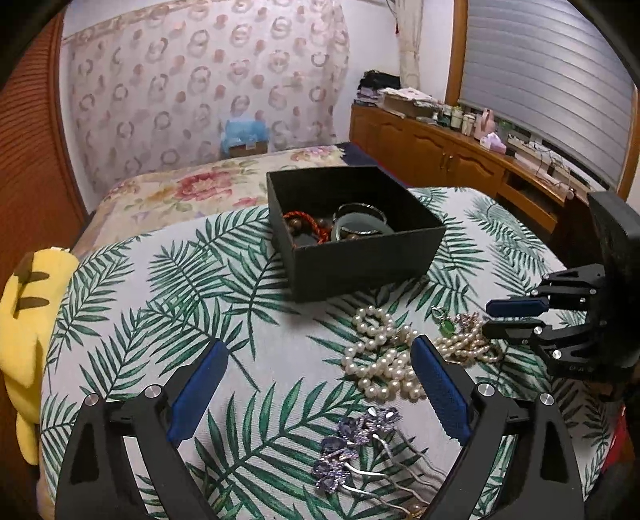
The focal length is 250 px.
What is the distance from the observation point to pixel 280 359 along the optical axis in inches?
6.14

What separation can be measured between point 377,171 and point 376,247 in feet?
0.44

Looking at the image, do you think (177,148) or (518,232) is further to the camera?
(177,148)

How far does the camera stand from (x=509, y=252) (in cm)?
26.2

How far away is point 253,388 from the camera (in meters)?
0.14

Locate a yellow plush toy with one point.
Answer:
(24, 320)

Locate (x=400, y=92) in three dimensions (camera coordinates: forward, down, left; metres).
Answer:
(1.376, -1.315, -0.592)

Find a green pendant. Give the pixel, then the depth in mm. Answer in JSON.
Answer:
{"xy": [447, 327], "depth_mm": 178}

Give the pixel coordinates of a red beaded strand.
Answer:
(308,224)

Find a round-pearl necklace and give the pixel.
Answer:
[380,356]

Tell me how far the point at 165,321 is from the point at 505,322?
26.9 cm

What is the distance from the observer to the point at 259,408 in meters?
0.13

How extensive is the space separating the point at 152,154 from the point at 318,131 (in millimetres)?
1421

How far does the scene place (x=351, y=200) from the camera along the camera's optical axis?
0.908ft

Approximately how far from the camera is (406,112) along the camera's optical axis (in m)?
1.41

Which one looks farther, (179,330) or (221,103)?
(221,103)

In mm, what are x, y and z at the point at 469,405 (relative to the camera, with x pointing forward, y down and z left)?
(63, 45, -51)

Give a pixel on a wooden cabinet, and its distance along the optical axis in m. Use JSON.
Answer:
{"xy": [440, 152], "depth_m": 1.277}

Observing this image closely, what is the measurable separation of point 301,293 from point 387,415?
4.08 inches

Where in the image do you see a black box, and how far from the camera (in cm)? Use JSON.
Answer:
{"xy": [356, 256], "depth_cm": 16.9}

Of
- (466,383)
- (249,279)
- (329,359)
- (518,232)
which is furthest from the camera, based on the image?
(518,232)

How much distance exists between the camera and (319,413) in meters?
0.13

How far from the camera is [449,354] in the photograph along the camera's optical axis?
0.16 metres
